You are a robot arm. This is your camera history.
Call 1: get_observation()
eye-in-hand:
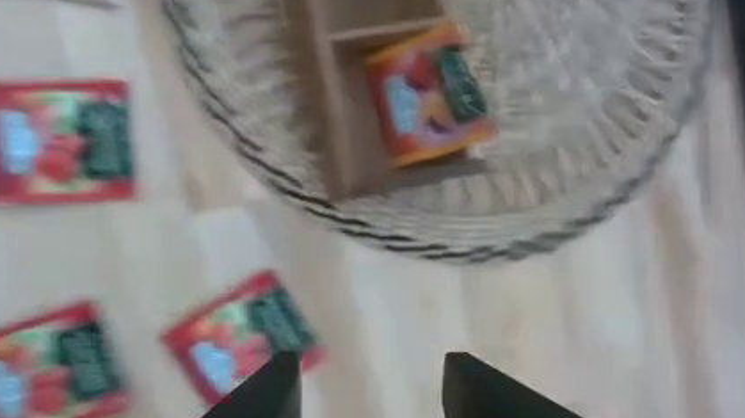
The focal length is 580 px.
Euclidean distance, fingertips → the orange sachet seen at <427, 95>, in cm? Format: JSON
{"value_cm": 22.1}

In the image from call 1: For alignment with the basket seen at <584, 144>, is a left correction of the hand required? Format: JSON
{"value": false}

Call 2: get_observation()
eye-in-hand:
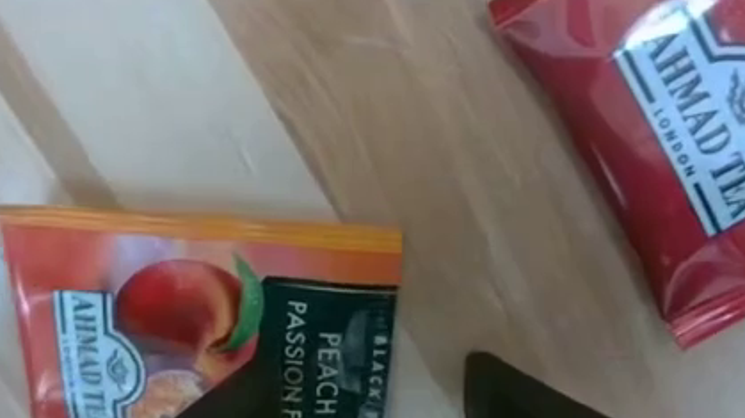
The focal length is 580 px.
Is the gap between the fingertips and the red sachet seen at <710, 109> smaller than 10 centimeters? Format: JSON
{"value": true}

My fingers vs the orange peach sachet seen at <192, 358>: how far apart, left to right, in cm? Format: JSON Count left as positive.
{"left_cm": 3.3}

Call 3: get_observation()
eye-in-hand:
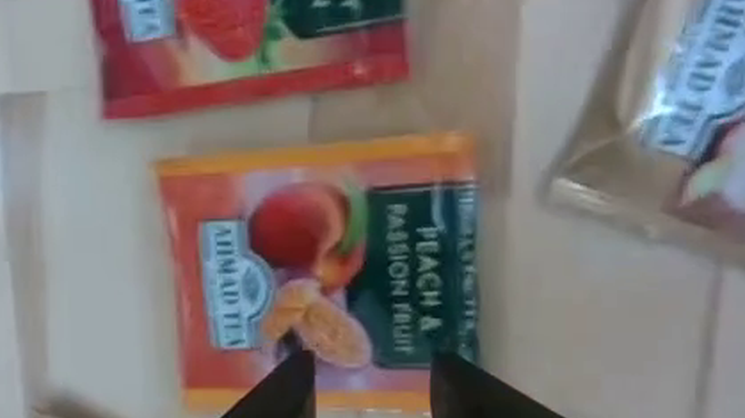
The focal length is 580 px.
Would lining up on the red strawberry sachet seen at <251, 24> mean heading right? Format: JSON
{"value": false}

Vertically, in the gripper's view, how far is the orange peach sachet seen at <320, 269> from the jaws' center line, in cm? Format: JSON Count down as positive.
{"down_cm": -0.8}

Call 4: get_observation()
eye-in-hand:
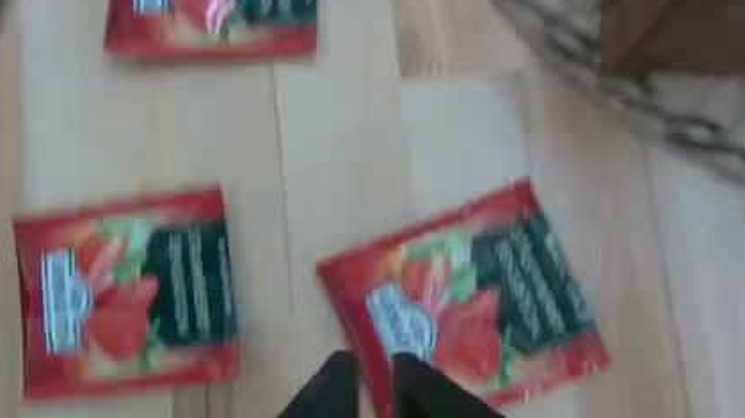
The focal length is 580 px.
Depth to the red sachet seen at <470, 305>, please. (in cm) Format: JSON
{"value_cm": 18.9}

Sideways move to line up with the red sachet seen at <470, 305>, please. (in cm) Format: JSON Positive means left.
{"left_cm": -3.9}

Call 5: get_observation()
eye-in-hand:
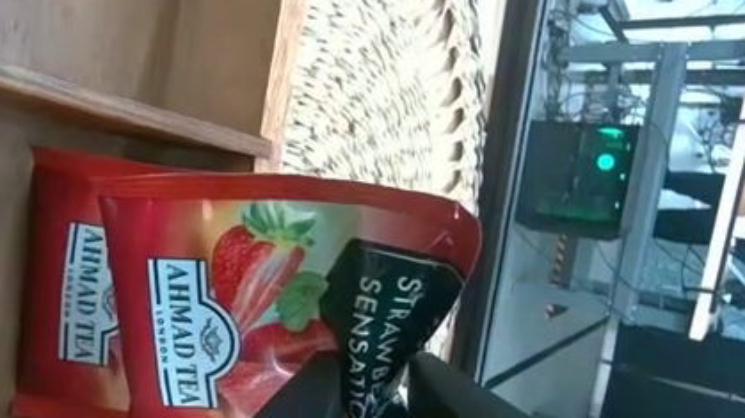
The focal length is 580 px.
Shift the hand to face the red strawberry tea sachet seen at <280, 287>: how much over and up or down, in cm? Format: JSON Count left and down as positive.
{"left_cm": 1.7, "down_cm": -1.7}

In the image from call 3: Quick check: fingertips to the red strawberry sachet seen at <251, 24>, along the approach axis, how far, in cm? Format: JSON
{"value_cm": 4.7}

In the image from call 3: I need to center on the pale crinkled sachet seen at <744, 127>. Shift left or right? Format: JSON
{"value": "right"}

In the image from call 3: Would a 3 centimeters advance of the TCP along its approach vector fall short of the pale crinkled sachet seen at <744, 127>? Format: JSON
{"value": false}

